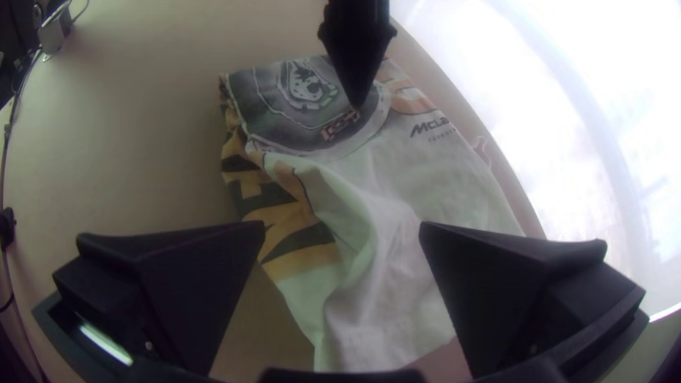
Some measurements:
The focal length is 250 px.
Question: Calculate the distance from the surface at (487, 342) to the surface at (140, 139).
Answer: roughly 29.5 cm

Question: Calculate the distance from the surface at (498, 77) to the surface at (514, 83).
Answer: roughly 4.4 cm

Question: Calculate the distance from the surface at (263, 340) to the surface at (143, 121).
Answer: roughly 24.0 cm

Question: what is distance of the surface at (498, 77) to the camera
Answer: roughly 46.5 cm

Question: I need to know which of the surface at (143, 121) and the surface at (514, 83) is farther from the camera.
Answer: the surface at (514, 83)

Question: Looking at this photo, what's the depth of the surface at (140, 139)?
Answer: roughly 19.0 cm

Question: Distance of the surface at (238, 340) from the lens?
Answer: roughly 16.6 cm

